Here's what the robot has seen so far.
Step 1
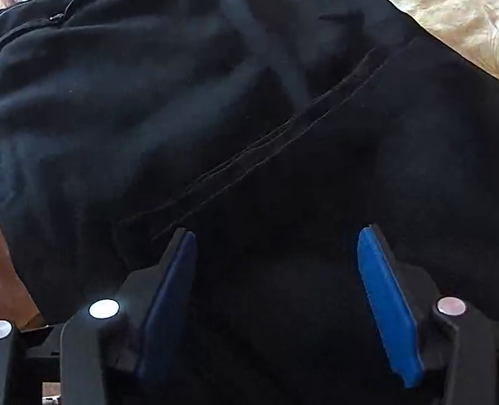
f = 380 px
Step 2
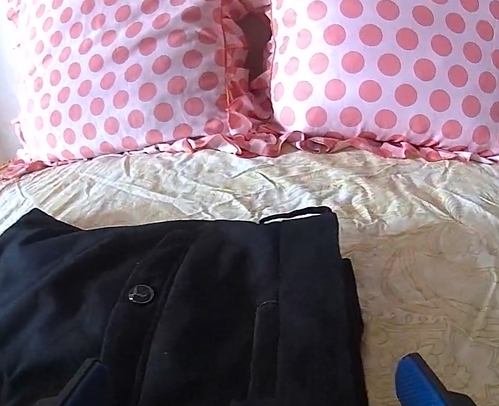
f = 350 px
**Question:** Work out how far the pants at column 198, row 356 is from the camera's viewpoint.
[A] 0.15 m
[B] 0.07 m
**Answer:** A

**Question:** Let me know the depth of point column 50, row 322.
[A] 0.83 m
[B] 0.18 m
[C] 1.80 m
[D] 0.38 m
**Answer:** B

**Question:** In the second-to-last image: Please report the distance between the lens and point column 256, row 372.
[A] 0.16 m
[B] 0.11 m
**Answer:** B

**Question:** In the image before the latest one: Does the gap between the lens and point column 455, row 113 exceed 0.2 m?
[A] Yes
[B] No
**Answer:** B

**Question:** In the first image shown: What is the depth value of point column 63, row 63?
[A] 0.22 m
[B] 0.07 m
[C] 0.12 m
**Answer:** A

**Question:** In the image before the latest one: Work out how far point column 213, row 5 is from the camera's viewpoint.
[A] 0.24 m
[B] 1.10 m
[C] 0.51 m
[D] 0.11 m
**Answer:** A

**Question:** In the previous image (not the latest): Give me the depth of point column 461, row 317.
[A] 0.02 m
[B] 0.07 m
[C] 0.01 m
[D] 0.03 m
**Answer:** B

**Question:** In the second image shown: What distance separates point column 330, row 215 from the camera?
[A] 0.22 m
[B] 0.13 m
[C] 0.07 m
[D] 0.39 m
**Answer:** A

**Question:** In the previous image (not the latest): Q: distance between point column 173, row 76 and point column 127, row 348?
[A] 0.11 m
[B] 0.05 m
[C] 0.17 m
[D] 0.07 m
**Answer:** C

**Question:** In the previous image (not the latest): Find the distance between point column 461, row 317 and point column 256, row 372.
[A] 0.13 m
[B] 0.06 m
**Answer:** B

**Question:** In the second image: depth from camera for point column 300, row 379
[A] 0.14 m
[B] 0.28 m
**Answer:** A

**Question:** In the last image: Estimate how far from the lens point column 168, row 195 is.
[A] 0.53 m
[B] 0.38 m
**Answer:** B

